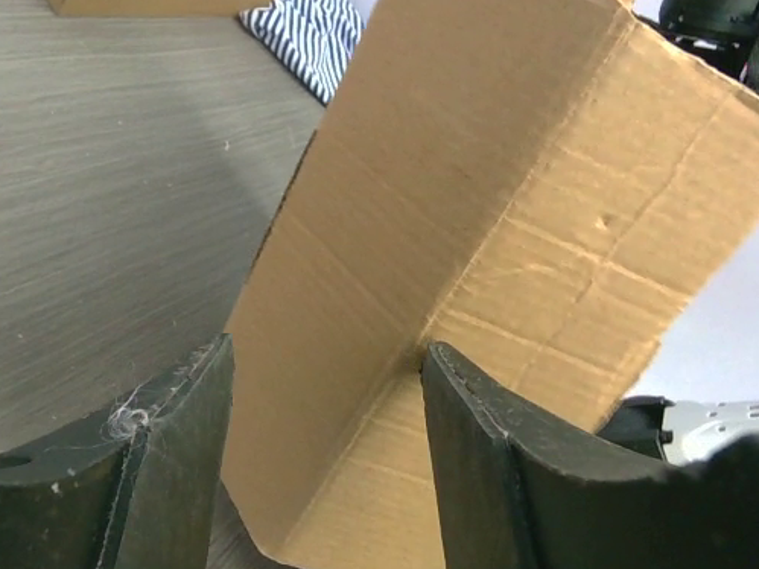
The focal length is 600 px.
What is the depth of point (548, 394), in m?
0.168
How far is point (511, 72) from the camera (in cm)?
14.0
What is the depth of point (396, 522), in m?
0.185
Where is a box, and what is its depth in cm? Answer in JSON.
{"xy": [528, 177], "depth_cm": 13.9}
